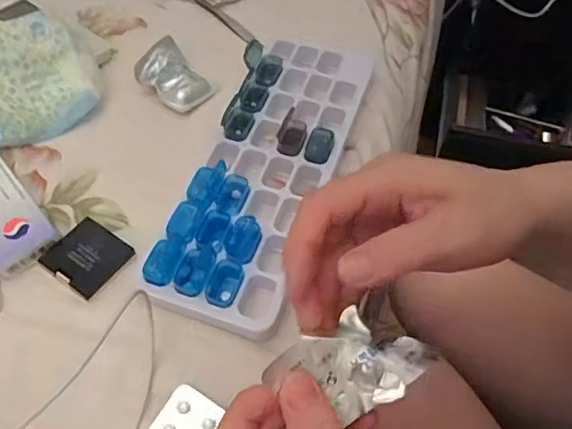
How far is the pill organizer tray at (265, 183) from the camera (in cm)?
41.3
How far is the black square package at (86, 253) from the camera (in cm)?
37.0
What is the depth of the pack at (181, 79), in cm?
46.9
